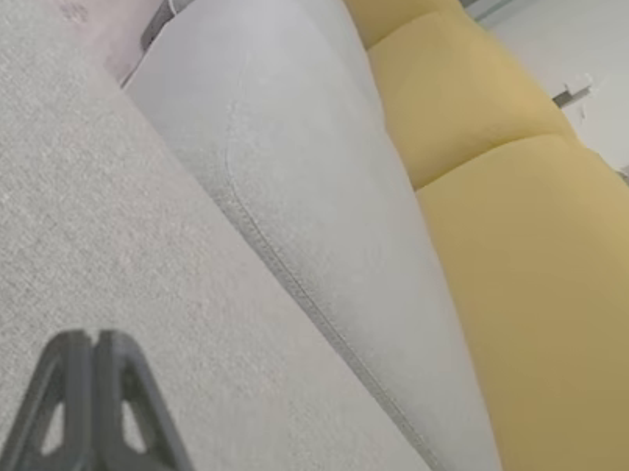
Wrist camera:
Does the camera see pixel 369,142 from a shorter distance than pixel 522,147? (yes/no)
Answer:
yes
Relative to pixel 200,429, how far back does pixel 564,203 sit?
Answer:
Around 3.9 feet, I think.
I need to know: is pixel 195,234 nearer the camera than pixel 186,24 is? (yes/no)
Answer:
yes
From this vantage point, how far off is pixel 579,164?
Answer:
The depth is 5.3 feet.
If you stretched a string from pixel 564,203 straight to pixel 200,429, how long would it be?
Answer:
It comes to 4.2 feet.
